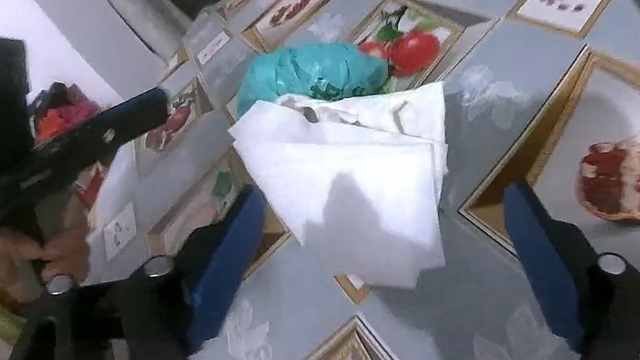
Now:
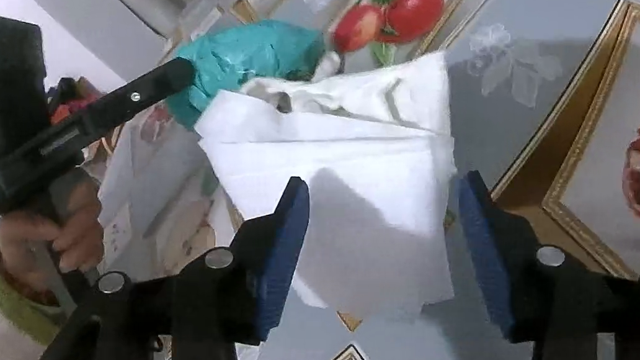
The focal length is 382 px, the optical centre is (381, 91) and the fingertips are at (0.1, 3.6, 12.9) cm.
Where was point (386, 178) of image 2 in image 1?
[393, 174]
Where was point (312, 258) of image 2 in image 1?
[326, 243]
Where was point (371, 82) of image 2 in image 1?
[382, 103]
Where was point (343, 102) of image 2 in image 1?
[359, 117]
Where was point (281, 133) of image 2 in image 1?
[311, 137]
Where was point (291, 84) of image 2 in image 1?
[316, 101]
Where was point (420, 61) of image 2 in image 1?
[423, 88]
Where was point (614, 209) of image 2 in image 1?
[568, 205]
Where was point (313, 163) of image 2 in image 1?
[336, 161]
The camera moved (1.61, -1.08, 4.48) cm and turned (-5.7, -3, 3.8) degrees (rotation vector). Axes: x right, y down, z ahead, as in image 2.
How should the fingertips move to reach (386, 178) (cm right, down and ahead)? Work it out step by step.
Same point in image 1: (393, 174)
Lens distortion: small
Corrected for the turn = (393, 174) rotated by (5.7, 3, -3.8) degrees = (417, 134)
Disparity in y = 134 − 178 = -44 px
Pixels from centre = 134 − 91 = 43 px
Depth = (focal length × move down − pixels from centre × move ahead) ÷ disparity = (382 × (-1.08) − 43 × 4.48) ÷ (-44) = (-412.56 − 192.64) ÷ (-44) = -605.2 ÷ (-44) = 13.8 cm
Right of the camera = (x − centre x) × depth ÷ focal length = (386 − 381) × 13.8 ÷ 382 = 0.2 cm
Down from the camera = (y − centre y) × depth ÷ focal length = (178 − 91) × 13.8 ÷ 382 = 3.1 cm
From the fingertips = (right, down, depth) − fingertips = (0.2, 3.1, 13.8) − (0.1, 3.6, 12.9) = (0.1, -0.5, 0.9) cm
Between the fingers? maybe
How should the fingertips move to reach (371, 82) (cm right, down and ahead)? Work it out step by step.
Same point in image 1: (382, 103)
Lens distortion: small
Corrected for the turn = (382, 103) rotated by (5.7, 3, -3.8) degrees = (402, 64)
Disparity in x = 402 − 371 = 31 px
Pixels from centre = 402 − 381 = 21 px
Depth = (focal length × move right − pixels from centre × move ahead) ÷ disparity = (382 × 1.61 − 21 × 4.48) ÷ 31 = (615.02 − 94.08) ÷ 31 = 520.94 ÷ 31 = 16.8 cm
Right of the camera = (x − centre x) × depth ÷ focal length = (371 − 381) × 16.8 ÷ 382 = -0.4 cm
Down from the camera = (y − centre y) × depth ÷ focal length = (82 − 91) × 16.8 ÷ 382 = -0.4 cm
From the fingertips = (right, down, depth) − fingertips = (-0.4, -0.4, 16.8) − (0.1, 3.6, 12.9) = (-0.5, -4.0, 3.9) cm
Between the fingers? no
